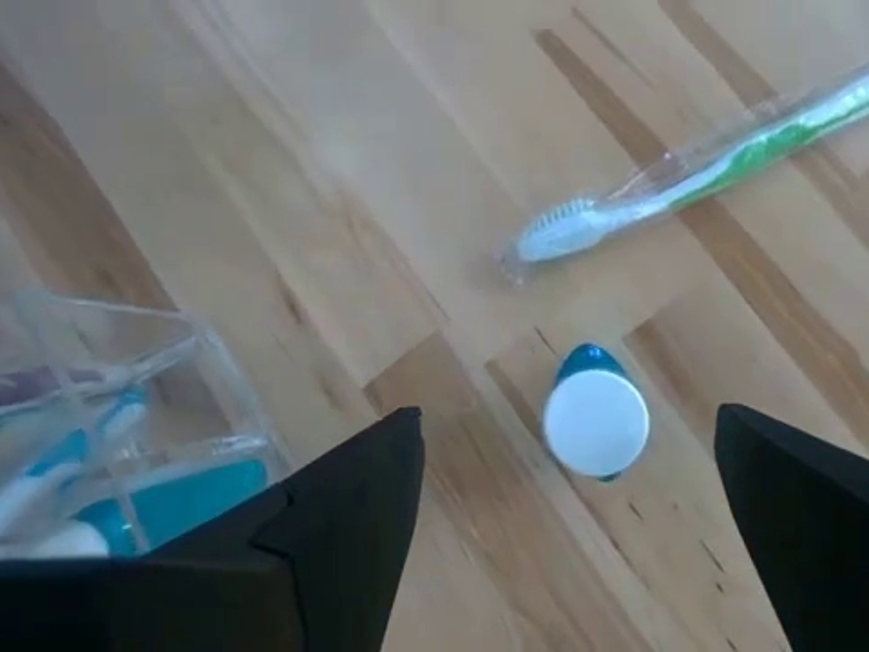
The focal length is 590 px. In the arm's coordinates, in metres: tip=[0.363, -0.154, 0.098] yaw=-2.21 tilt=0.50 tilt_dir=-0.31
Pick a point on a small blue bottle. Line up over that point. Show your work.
Small blue bottle: pixel (594, 422)
Going straight down, the gripper lands at: (587, 422)
Error right in the picture ≈ 0.003 m
Error up in the picture ≈ 0.000 m
Picture right, in the arm's axes = (cos(yaw), sin(yaw)) = (cos(-2.21), sin(-2.21)) = (-0.597, -0.803)
Picture up, in the arm's axes = (-sin(yaw), cos(yaw)) = (0.803, -0.597)
Move = error right × picture right + error up × picture up = 0.003 × (-0.597, -0.803) + 0.000 × (0.803, -0.597) = (-0.002, -0.002) m
New position = tip + move = (0.363, -0.154) + (-0.002, -0.002) = (0.361, -0.156) m
Distance to move = √((-0.002)² + (-0.002)²) = 0.003 m
Lined up before moving (within 0.02 m)? 0.003 < 0.02, so yes
